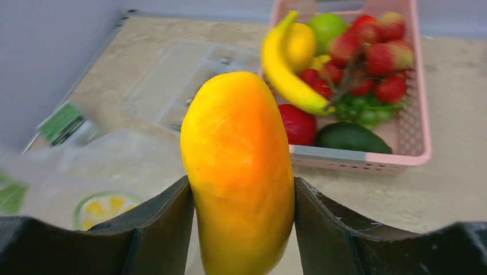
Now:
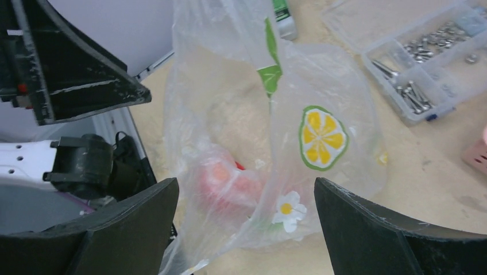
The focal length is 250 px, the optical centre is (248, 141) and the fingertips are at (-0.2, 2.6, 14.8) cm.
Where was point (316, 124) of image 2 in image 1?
[100, 211]
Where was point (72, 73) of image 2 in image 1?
out of view
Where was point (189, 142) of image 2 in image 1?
out of view
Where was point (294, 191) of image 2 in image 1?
out of view
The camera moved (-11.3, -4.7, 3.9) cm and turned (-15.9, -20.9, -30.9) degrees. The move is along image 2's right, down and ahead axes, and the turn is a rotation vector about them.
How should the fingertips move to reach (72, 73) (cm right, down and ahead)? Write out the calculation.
Same point in image 1: out of view, so can't triangulate
Depth by eye ≈ 17.8 cm
Right of the camera ≈ -12.7 cm
Down from the camera ≈ -4.9 cm
Offset = (right, down, depth) - fingertips = (-12.7, -4.9, 17.8) - (-0.2, 2.6, 14.8) = (-12.5, -7.5, 3.0) cm
Between the fingers? no
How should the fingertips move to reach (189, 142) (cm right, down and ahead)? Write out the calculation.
Same point in image 1: out of view, so can't triangulate
Depth by eye ≈ 35.2 cm
Right of the camera = (x - centre x) * depth / focal length = (189 - 248) * 35.2 / 250 = -8.3 cm
Down from the camera = (y - centre y) * depth / focal length = (142 - 141) * 35.2 / 250 = 0.1 cm
Offset = (right, down, depth) - fingertips = (-8.3, 0.1, 35.2) - (-0.2, 2.6, 14.8) = (-8.1, -2.5, 20.4) cm
Between the fingers? no
